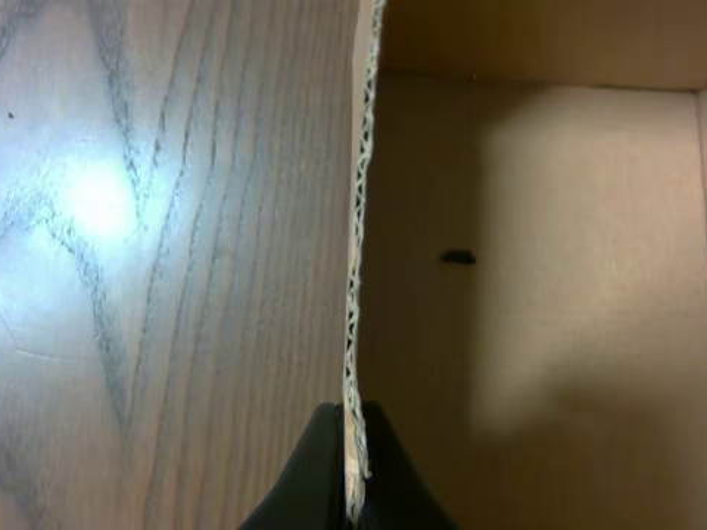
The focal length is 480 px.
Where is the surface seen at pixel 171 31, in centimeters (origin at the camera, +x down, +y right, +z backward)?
(-9.4, -7.3, -19.0)

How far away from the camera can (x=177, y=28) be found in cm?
19.0

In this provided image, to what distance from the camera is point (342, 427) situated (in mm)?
82

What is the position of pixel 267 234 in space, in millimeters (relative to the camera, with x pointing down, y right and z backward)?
(-12, -34, -189)

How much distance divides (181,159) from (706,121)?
0.200 metres

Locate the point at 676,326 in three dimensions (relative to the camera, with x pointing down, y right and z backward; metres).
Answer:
(0.023, 0.121, -0.177)

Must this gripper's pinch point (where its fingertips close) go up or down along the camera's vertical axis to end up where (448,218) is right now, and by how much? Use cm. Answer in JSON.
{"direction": "up", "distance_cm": 5.2}

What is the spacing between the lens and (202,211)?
7.37 inches

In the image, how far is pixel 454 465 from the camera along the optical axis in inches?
7.05

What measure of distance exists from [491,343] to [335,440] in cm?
11.6

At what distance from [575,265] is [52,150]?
0.207 meters

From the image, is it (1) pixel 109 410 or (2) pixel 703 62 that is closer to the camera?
(2) pixel 703 62

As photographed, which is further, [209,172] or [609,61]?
[209,172]

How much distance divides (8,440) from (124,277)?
74 mm

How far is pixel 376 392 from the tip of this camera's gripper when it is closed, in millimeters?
83

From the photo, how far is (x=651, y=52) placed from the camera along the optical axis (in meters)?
0.156

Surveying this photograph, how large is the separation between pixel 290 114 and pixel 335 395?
113mm

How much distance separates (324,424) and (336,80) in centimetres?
15.1

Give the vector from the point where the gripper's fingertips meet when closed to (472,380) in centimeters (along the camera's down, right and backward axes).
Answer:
(0.9, 4.5, -8.4)

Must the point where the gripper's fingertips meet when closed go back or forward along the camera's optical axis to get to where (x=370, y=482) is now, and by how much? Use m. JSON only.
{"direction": "back", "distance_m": 0.030}

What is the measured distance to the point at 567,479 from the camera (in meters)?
0.176

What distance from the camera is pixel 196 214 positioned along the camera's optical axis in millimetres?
187

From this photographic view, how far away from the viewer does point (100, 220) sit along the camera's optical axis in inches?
7.25

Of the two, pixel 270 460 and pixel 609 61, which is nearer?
pixel 609 61

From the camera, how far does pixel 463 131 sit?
177mm
